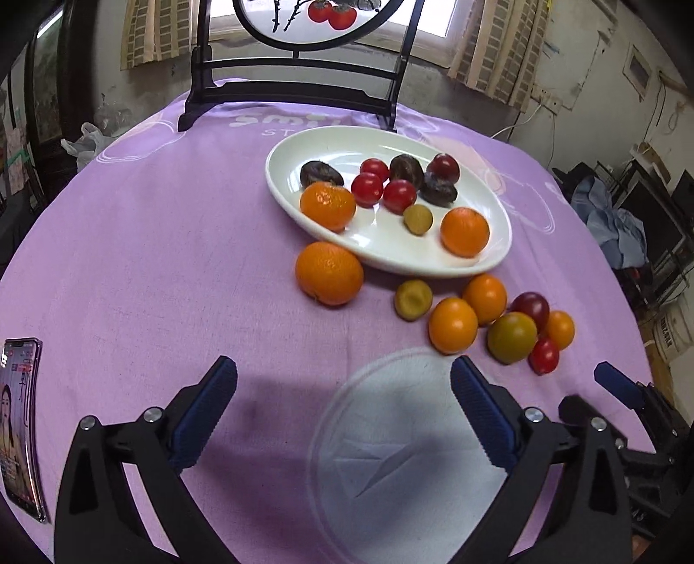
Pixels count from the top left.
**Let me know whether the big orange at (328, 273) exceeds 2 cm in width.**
Yes

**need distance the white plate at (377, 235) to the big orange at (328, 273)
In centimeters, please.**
8 cm

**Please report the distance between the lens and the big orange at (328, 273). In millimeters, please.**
155 mm

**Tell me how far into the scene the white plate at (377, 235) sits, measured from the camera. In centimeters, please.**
22 cm

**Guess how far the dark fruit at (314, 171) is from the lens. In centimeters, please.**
23 cm

